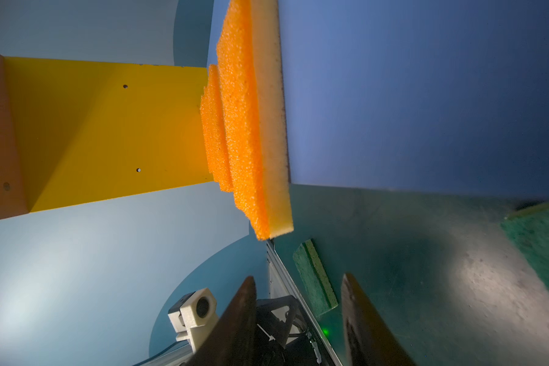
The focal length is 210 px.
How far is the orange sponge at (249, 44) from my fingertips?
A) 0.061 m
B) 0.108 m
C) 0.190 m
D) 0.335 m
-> B
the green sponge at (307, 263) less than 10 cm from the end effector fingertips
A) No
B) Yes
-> A
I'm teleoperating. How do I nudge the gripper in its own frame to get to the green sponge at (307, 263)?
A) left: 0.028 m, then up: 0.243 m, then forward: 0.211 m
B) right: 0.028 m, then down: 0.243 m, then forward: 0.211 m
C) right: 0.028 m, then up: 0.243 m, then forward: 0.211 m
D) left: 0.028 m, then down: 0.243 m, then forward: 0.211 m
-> B
